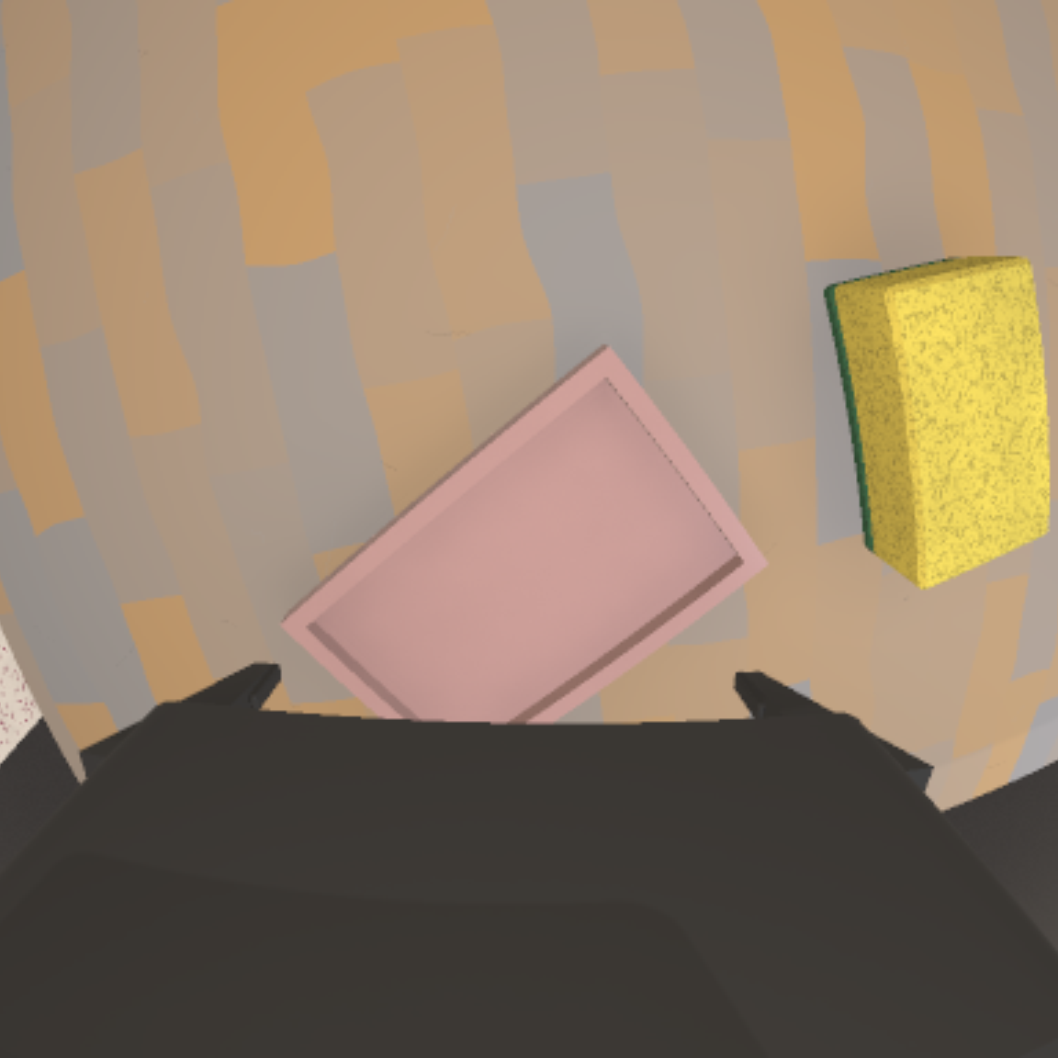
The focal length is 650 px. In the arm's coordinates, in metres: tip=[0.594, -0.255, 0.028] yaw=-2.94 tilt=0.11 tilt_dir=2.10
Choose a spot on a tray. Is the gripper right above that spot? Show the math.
Tray: at (533, 563)
Where the gripper would land: (501, 564)
Offset right in the picture ≈ 0.009 m
Offset up in the picture ≈ 0.000 m
Picture right, in the arm's axes = (cos(yaw), sin(yaw)) = (cos(-2.94), sin(-2.94)) = (-0.980, -0.200)
Picture up, in the arm's axes = (-sin(yaw), cos(yaw)) = (0.200, -0.980)
Move = offset right · picture right + offset up · picture up = 0.009 · (-0.980, -0.200) + 0.000 · (0.200, -0.980) = (-0.009, -0.002) m
Target = tip + move = (0.594, -0.255) + (-0.009, -0.002) = (0.585, -0.257) m
Distance to move = √((-0.009)² + (-0.002)²) = 0.009 m
Lined up (within 0.02 m)? 0.009 < 0.02, so yes
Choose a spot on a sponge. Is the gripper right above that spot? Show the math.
Sponge: at (946, 411)
Where the gripper would land: (501, 564)
Offset right in the picture ≈ 0.125 m
Offset up in the picture ≈ 0.061 m
Picture right, in the arm's axes = (cos(yaw), sin(yaw)) = (cos(-2.94), sin(-2.94)) = (-0.980, -0.200)
Picture up, in the arm's axes = (-sin(yaw), cos(yaw)) = (0.200, -0.980)
Move = offset right · picture right + offset up · picture up = 0.125 · (-0.980, -0.200) + 0.061 · (0.200, -0.980) = (-0.110, -0.085) m
Target = tip + move = (0.594, -0.255) + (-0.110, -0.085) = (0.484, -0.340) m
Distance to move = √((-0.110)² + (-0.085)²) = 0.139 m
Lined up (within 0.02 m)? 0.139 ≥ 0.02, so no
